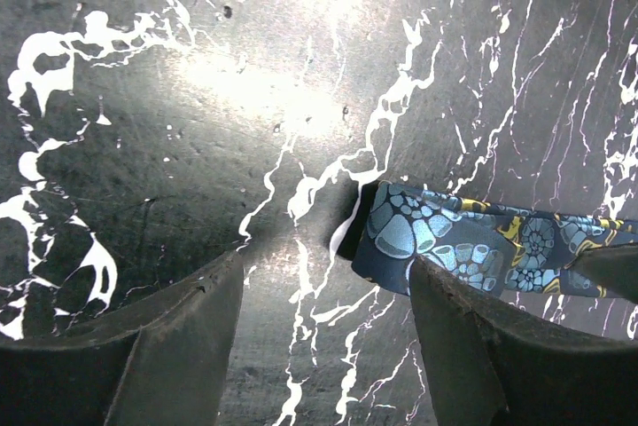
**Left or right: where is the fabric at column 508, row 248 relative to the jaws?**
right

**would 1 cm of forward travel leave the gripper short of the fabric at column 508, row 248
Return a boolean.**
true

